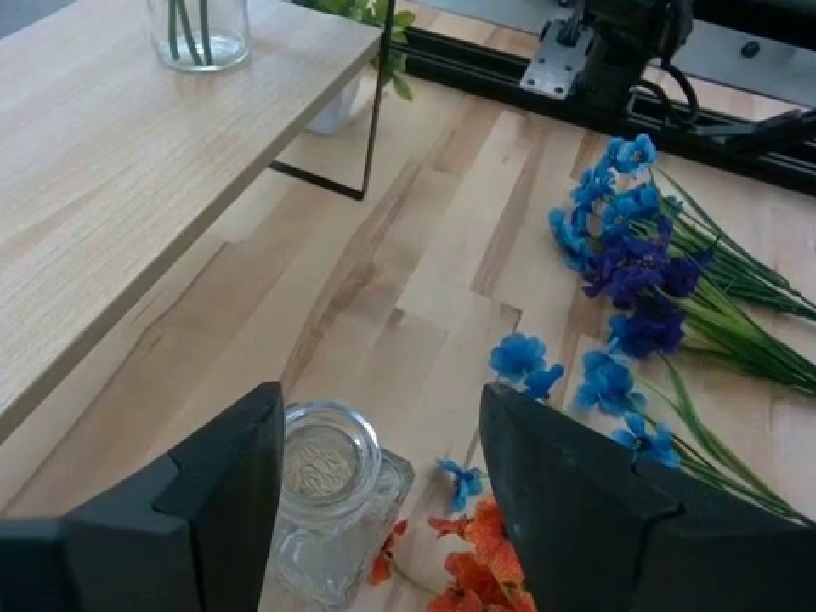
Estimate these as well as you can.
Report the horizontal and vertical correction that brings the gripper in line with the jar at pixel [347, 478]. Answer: 0.6 centimetres left; 6.8 centimetres down.
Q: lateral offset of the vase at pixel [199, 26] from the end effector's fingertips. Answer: 8.7 centimetres left.
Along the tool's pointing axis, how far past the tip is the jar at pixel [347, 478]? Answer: About 6.8 centimetres.
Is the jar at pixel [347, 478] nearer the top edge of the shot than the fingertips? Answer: No.
